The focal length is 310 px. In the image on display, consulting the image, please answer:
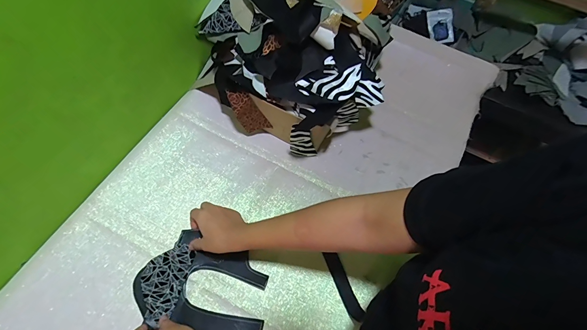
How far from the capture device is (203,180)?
2.011 feet

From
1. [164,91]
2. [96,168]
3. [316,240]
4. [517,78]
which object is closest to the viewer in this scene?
[316,240]

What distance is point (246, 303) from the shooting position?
518 millimetres

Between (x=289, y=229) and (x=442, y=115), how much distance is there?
503 mm

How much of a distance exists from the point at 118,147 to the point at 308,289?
443 millimetres

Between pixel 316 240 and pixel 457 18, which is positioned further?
pixel 457 18

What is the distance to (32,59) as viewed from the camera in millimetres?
382

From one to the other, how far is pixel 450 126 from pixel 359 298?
0.431 m

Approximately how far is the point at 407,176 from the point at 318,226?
0.322m

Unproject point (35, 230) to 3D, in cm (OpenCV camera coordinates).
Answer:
(-43.0, 10.9, 51.6)

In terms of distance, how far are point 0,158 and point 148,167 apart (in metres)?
0.228

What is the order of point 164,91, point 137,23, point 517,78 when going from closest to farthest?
point 137,23 < point 164,91 < point 517,78

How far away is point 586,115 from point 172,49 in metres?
1.066

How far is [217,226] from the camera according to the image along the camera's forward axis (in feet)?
1.618

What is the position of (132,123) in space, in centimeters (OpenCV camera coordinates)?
(-30.9, -8.0, 59.7)

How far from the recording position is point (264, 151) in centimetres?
65.3

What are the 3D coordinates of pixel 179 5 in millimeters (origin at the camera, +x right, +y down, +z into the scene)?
(-213, -299, 581)

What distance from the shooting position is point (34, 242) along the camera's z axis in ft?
1.728

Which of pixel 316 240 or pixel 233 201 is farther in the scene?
pixel 233 201

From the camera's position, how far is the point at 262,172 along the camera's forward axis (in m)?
0.629

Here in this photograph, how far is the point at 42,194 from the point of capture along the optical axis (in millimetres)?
489

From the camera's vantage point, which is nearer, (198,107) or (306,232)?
(306,232)

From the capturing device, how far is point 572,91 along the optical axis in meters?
0.874
